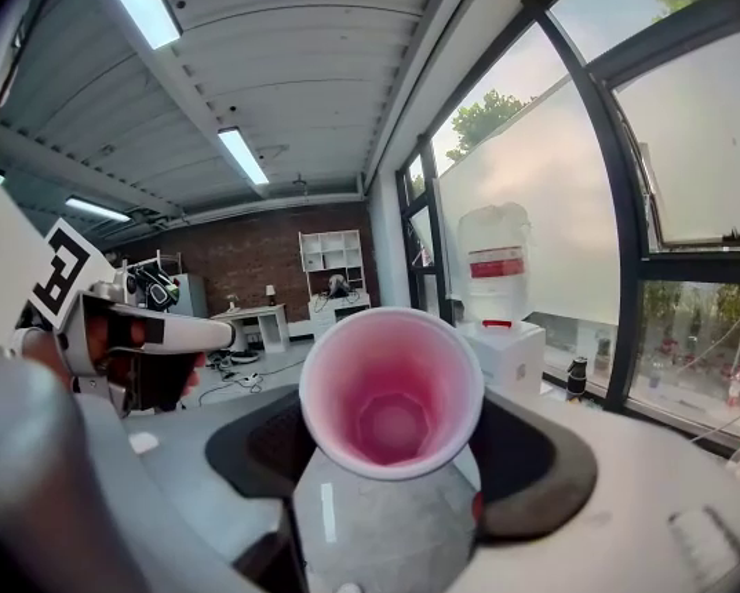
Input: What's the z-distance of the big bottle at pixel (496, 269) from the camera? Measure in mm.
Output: Roughly 628 mm.
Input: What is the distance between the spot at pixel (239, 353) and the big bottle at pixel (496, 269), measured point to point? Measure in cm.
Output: Roughly 363.4 cm.
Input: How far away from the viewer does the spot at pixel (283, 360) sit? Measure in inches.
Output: Roughly 117.1 in.
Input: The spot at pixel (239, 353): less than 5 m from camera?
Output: Yes.
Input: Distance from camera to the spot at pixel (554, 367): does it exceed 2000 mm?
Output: No.
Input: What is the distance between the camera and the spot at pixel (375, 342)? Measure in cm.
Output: Roughly 11.3 cm.
